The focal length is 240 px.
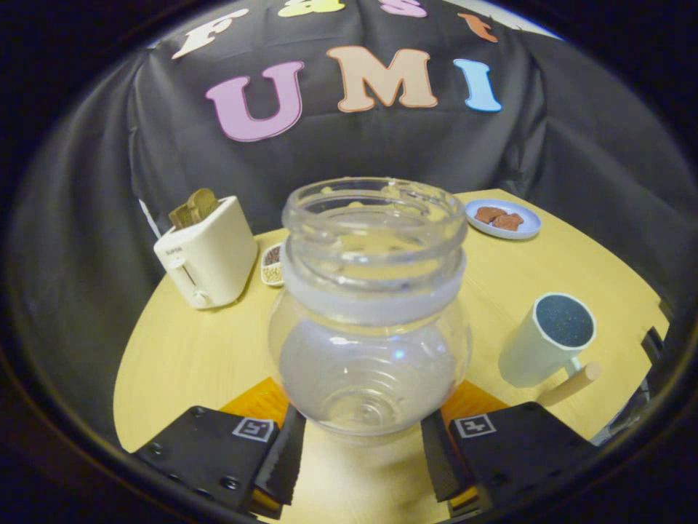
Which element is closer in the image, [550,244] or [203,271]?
[203,271]

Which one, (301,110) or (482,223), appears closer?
(482,223)

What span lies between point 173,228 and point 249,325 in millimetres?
252

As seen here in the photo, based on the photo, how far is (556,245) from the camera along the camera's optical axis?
380 millimetres

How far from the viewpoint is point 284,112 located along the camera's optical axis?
567 millimetres

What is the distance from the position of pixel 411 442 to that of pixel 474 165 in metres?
0.940

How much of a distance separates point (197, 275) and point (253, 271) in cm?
14.7

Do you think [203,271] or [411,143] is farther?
[411,143]

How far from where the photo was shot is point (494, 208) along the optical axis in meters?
0.522

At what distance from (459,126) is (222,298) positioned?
91.4 centimetres

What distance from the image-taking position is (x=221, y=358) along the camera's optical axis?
27.7 centimetres

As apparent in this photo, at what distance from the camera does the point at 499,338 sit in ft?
0.807

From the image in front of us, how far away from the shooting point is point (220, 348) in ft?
0.963

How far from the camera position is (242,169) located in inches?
25.95

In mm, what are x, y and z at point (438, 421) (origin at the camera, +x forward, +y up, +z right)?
(70, -73, 34)

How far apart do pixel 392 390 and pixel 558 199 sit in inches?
49.52

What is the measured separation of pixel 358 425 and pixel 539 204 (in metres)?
1.231

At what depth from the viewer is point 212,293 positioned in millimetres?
358

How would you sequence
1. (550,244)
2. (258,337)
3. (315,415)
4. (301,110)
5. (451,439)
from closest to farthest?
(451,439)
(315,415)
(258,337)
(550,244)
(301,110)

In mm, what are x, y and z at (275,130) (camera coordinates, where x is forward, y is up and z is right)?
(601, 461, -231)

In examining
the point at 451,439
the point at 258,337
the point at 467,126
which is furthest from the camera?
the point at 467,126

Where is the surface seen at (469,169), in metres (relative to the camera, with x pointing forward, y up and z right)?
(0.747, 0.402, 0.440)

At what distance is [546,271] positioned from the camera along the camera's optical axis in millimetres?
326
